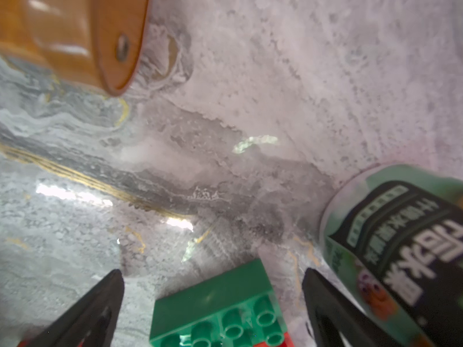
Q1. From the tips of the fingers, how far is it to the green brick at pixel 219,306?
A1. 1.2 centimetres

